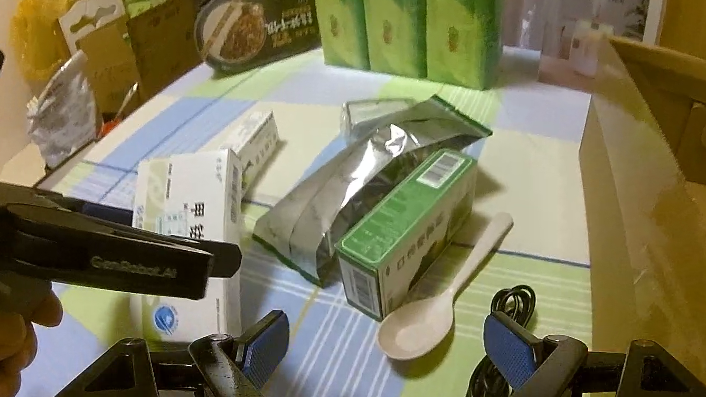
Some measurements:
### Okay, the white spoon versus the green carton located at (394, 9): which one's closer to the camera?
white spoon

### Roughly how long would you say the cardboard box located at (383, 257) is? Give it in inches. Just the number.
4.8

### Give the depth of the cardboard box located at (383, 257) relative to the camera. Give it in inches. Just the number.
8.1

